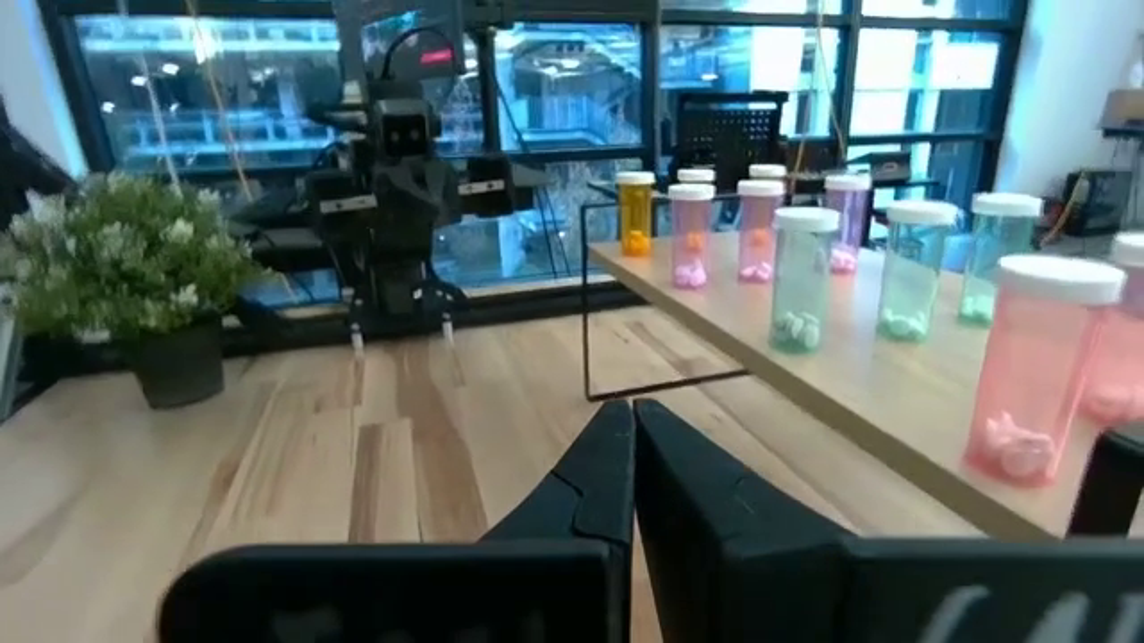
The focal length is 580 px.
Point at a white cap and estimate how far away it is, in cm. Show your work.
Position in the image: (805, 220)
Edges: (776, 219), (839, 219)
Apparent size = 839 - 776 = 63 px
True size ≈ 2.4 cm
Distance = focal length · true size / apparent size = 580 · 2.4 / 63 = 22.1 cm
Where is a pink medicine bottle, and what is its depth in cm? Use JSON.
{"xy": [1114, 392], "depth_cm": 18.8}
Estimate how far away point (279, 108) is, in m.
3.109
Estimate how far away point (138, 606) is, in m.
0.319
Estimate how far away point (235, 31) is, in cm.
297.5
